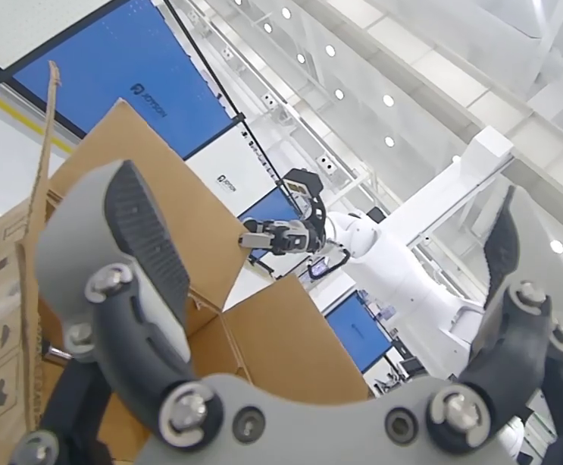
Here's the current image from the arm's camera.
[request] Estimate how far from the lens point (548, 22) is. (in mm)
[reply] 5088 millimetres.
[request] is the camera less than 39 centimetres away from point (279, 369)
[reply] No.
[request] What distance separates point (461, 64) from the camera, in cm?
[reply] 643 centimetres.
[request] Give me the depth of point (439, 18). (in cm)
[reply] 635 centimetres.
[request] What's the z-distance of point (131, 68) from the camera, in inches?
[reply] 97 inches.
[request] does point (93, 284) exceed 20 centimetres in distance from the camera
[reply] No.
